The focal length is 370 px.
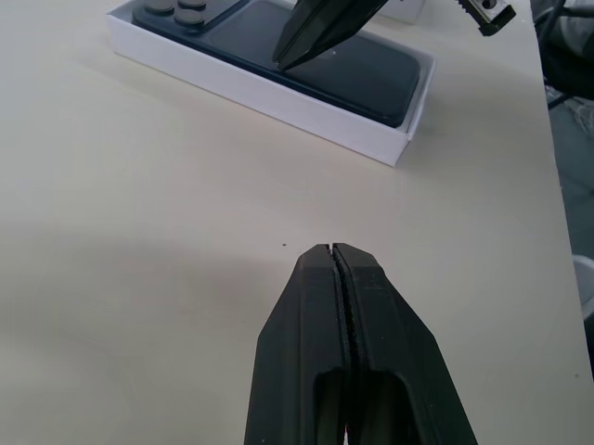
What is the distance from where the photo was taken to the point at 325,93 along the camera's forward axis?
0.627 ft

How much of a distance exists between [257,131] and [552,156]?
0.198m

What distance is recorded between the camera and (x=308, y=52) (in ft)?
0.598

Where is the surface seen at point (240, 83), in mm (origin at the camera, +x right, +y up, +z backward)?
(-31, 77, -198)

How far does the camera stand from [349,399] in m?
0.061

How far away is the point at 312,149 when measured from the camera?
0.200 m

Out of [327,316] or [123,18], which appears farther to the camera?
[123,18]

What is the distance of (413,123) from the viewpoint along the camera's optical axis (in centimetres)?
19.4

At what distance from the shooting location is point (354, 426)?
65 mm

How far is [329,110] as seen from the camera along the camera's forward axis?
7.50 inches

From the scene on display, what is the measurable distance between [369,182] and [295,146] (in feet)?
0.145

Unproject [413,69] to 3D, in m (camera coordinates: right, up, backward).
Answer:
(0.071, 0.096, -0.224)

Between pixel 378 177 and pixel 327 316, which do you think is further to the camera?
pixel 378 177

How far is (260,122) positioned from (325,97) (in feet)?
0.127

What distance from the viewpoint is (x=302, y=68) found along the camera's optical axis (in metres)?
0.199

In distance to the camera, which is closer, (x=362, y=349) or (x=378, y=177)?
(x=362, y=349)

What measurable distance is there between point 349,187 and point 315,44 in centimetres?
7.3

